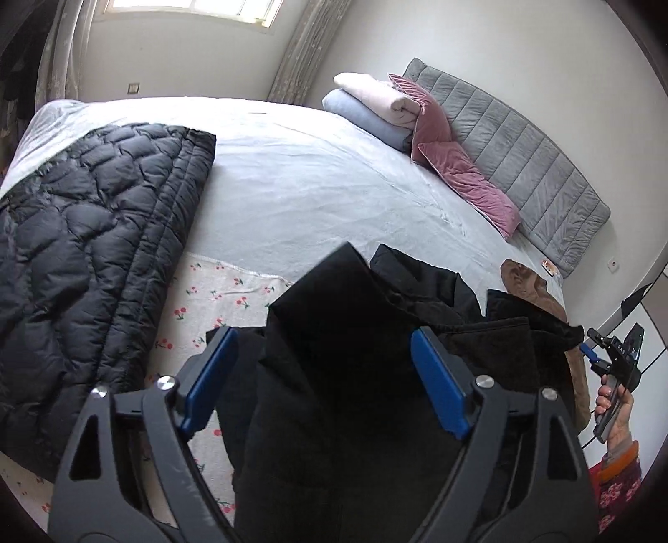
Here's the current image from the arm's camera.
Prompt: Checking: how far is the cherry-print sheet located at [209, 301] from my camera right now? Use a full sentence.
Response: The distance from the camera to the cherry-print sheet located at [209, 301] comes out to 10.2 inches.

Prompt: Does the grey headboard located at [522, 146] fall at a range of less than 20 inches from the camera? Reply YES or NO.
Response: NO.

Prompt: please estimate depth for the spot at [395, 132]
Use a full sentence.
Response: The distance from the camera to the spot at [395, 132] comes out to 50.0 inches.

Prompt: Work out how far the spot at [495, 98] is from the camera's viewpoint. Use a full sentence.
Response: The camera sees the spot at [495, 98] at a depth of 45.9 inches.

Prompt: what depth is the spot at [403, 110] at
Use a full sentence.
Response: The estimated depth of the spot at [403, 110] from the camera is 45.7 inches.

Prompt: What's the depth of the spot at [287, 115] in this frame? Use a full sentence.
Response: Along the camera's viewing axis, the spot at [287, 115] is 36.9 inches out.

Prompt: What is the distance between the camera and the spot at [358, 92]? Use a full sentence.
Response: The picture puts the spot at [358, 92] at a depth of 49.3 inches.

Prompt: Which is nearest the camera out of the spot at [518, 128] and the spot at [268, 66]? Use a full sentence.
Response: The nearer to the camera, of the spot at [518, 128] and the spot at [268, 66], is the spot at [518, 128].

